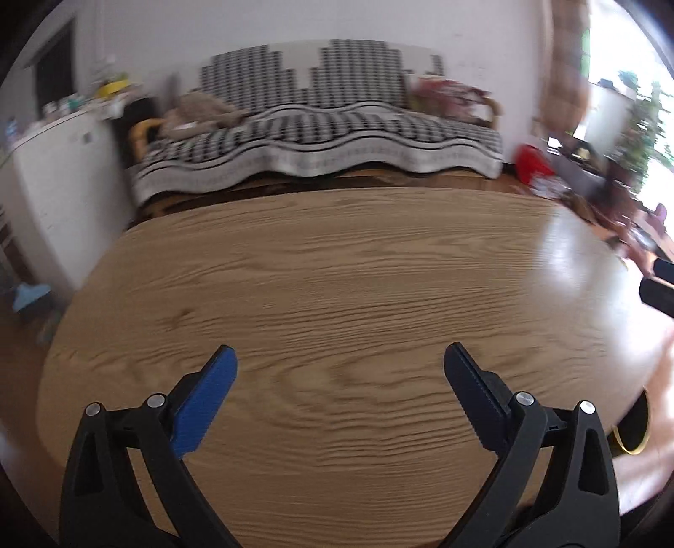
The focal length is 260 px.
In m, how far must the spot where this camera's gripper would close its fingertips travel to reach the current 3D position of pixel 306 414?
0.119

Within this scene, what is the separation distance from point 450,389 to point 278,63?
156.6cm

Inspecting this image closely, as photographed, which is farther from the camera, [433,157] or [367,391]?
[433,157]

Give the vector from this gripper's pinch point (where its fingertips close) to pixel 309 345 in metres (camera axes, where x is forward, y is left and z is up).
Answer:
(0.125, 0.028, -0.038)

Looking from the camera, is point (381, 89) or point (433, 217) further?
point (381, 89)

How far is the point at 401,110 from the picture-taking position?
1.214m

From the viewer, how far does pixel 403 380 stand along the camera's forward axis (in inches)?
8.87

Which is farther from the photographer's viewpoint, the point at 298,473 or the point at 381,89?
the point at 381,89

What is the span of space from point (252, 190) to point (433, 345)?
94.4cm

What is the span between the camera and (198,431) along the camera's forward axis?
0.067 m

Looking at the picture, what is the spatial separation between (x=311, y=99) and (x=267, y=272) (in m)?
1.253

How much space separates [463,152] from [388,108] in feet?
1.800

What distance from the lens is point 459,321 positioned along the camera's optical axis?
0.888 ft

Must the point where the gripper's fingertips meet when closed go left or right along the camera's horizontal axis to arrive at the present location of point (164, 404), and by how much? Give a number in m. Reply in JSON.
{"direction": "left", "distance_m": 0.055}

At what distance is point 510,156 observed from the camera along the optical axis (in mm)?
1752

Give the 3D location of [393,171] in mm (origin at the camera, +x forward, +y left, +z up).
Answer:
(977, -224, 416)

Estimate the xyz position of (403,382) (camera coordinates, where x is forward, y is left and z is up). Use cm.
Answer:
(22.4, -6.2, -10.2)

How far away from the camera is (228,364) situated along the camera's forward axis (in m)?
0.101

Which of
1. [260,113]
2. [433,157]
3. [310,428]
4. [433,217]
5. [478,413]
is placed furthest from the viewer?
[260,113]

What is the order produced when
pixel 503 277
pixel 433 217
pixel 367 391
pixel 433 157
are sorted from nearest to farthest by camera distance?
1. pixel 367 391
2. pixel 503 277
3. pixel 433 217
4. pixel 433 157

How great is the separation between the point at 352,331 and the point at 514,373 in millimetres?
187

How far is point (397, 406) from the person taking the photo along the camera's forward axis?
0.678 feet

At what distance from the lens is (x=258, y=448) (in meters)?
0.178

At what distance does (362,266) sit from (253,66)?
4.620ft

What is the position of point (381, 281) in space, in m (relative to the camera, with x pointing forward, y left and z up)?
(0.319, -0.055, -0.010)

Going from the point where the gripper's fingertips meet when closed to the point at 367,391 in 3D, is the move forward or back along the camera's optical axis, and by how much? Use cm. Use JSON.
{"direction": "forward", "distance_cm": 8.8}

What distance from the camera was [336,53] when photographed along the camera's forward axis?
3.451ft
